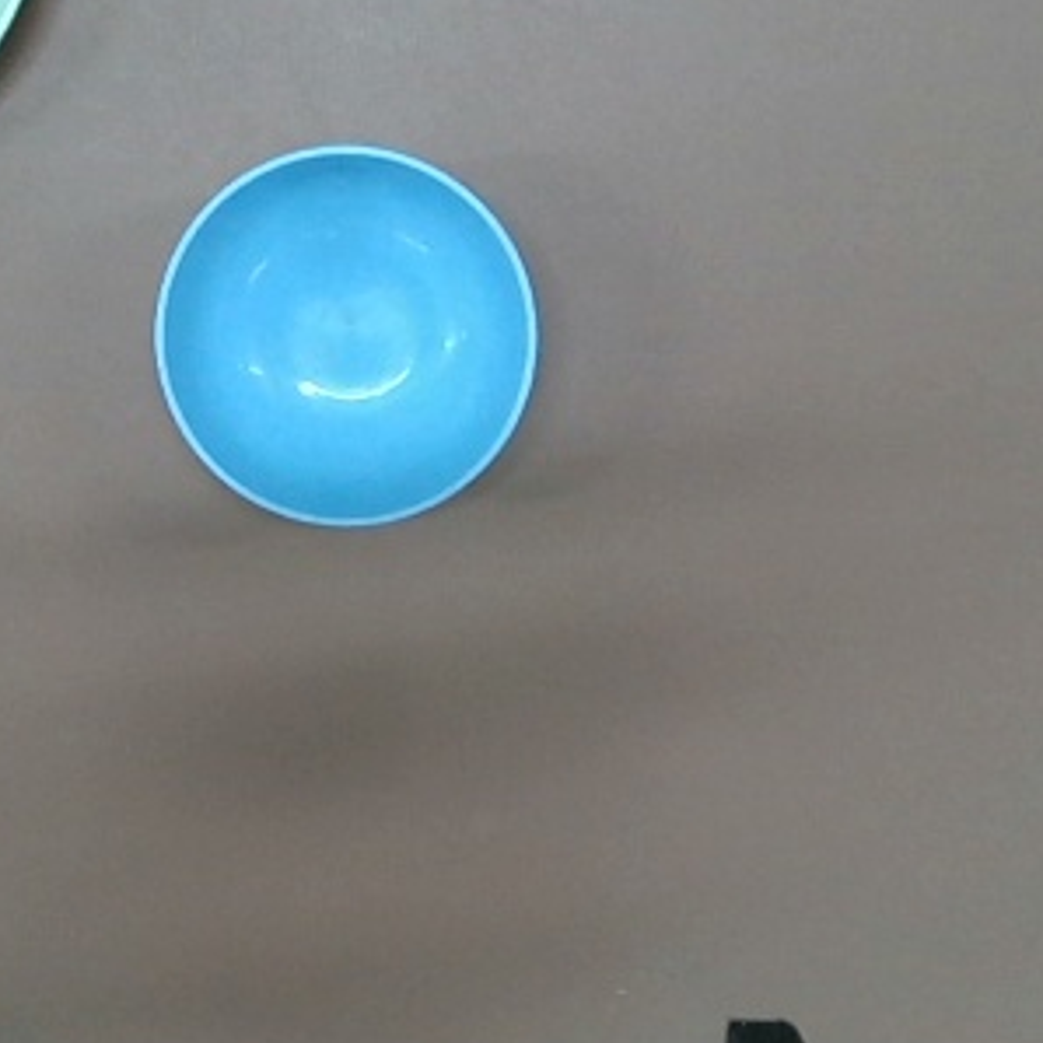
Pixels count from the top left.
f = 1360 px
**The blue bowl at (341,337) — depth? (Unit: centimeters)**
51.3 centimeters

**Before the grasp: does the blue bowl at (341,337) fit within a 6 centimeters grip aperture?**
no

